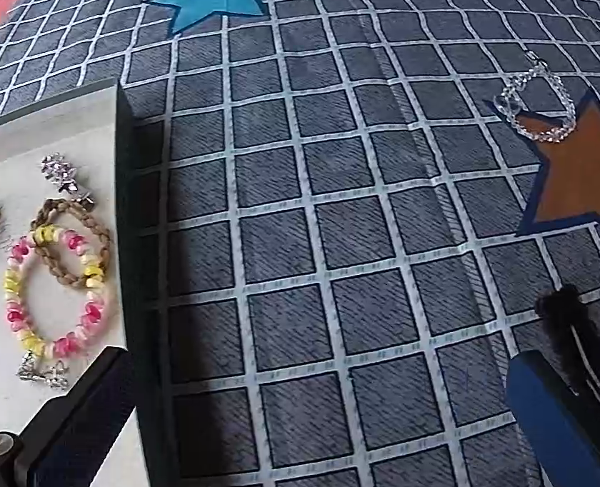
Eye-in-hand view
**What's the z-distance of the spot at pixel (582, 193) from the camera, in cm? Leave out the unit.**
22.3

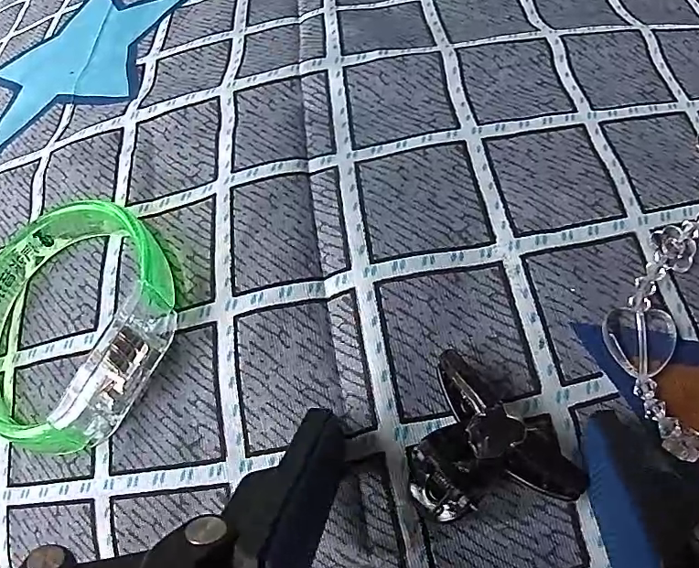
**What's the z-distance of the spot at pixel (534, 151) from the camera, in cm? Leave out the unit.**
16.0

